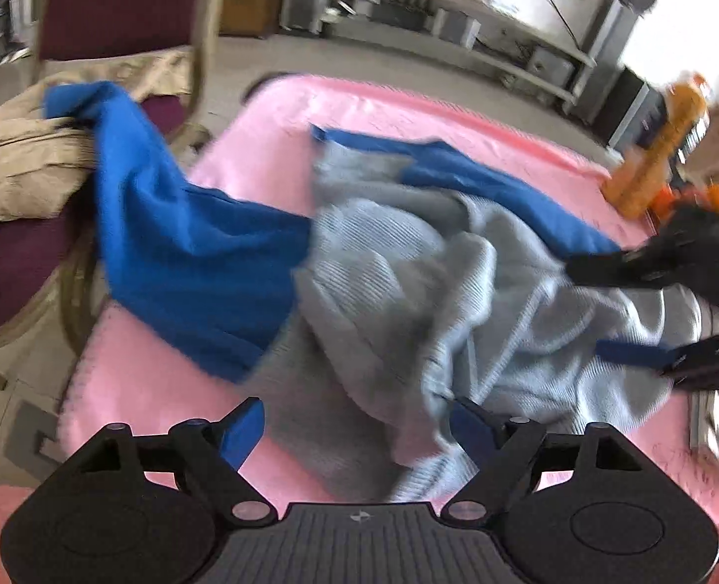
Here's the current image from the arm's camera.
Q1. Tell me how far into the scene point (637, 76) sits, measured from the camera. (Unit: meters)
A1. 1.48

Q2. Is point (606, 150) farther from the camera than point (89, 238), or is it the other way around?
A2. point (606, 150)

Q3. Relative to the camera, is point (617, 142) farther off than point (658, 408)? Answer yes or no.
A3. yes

Q4. At what distance from the camera does point (418, 21) appear in meters?
A4. 1.74

